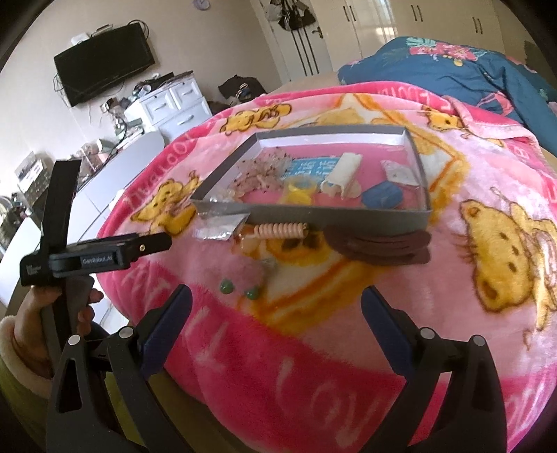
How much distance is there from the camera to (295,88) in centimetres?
100.3

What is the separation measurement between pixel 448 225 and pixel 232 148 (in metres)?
0.47

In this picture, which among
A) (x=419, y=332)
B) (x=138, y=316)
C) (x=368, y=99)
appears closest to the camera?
(x=419, y=332)

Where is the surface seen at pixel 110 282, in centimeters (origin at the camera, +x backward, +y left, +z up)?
(-28.2, 29.2, -9.4)

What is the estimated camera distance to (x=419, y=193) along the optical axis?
0.677ft

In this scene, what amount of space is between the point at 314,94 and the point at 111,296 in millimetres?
779

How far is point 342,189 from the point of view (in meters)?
0.22

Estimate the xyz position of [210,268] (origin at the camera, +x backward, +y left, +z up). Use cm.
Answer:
(-23.7, 7.7, -4.5)

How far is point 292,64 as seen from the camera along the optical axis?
261.8 cm

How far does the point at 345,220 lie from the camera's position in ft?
0.67

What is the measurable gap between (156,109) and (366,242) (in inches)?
59.35

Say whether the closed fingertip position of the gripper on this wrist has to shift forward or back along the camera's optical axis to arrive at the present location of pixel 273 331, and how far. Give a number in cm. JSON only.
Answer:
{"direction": "forward", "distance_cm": 3.8}

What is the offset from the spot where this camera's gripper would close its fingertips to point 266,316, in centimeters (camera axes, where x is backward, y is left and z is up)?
(-5.0, 1.0, -4.1)

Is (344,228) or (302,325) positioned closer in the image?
(302,325)

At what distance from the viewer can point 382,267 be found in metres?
0.18

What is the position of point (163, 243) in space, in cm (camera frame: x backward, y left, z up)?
(-19.1, 11.2, -1.4)

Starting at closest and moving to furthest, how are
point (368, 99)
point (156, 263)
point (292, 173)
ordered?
1. point (156, 263)
2. point (292, 173)
3. point (368, 99)

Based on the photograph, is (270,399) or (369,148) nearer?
(270,399)

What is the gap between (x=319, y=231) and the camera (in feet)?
0.76

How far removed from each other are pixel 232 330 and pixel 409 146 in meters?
0.35

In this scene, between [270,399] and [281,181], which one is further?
[281,181]

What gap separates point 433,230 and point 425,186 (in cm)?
4.9

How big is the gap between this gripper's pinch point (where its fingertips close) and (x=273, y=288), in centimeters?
7.2

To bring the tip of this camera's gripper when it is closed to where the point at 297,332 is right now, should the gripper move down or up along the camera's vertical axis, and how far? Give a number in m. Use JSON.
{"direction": "down", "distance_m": 0.049}

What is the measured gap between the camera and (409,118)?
1.196ft

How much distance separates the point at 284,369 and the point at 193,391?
0.09 metres

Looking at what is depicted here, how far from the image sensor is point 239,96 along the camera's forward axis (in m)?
1.83
